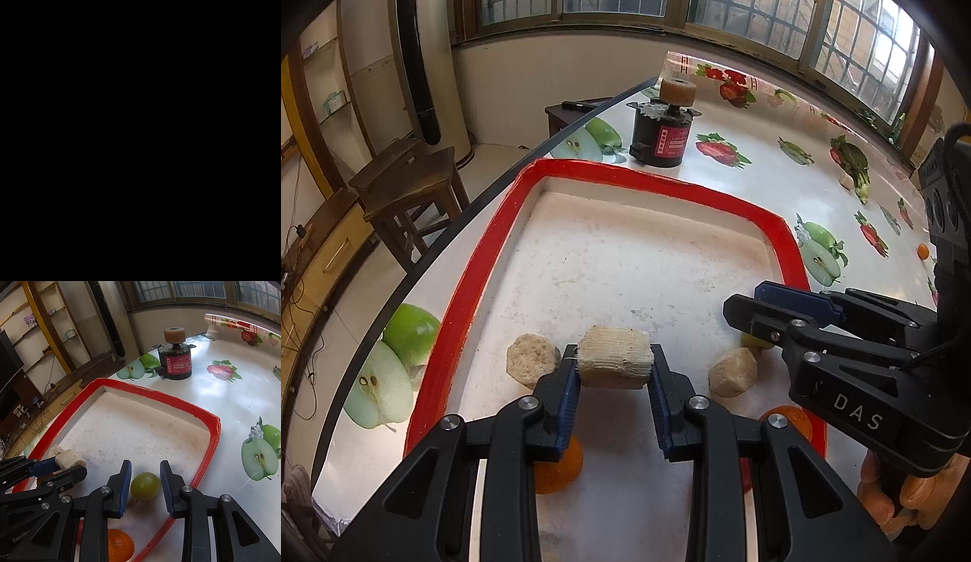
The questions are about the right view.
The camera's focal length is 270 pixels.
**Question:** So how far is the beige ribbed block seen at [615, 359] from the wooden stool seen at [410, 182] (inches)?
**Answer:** 39.7

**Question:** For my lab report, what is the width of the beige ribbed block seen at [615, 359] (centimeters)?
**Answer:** 3.1

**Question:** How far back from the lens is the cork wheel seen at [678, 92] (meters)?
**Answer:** 0.191

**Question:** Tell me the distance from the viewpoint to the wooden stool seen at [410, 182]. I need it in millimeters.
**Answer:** 691

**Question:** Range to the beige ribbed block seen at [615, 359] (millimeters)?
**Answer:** 104

